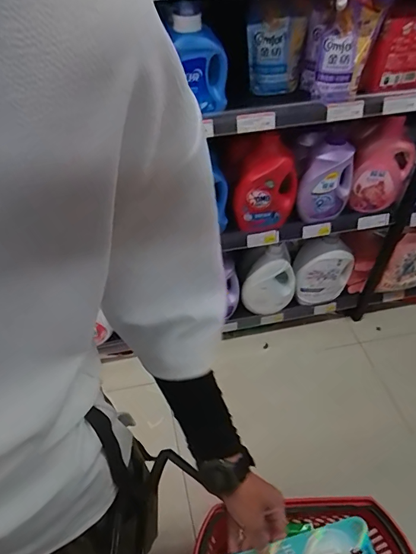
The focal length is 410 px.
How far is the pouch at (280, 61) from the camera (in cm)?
100.1
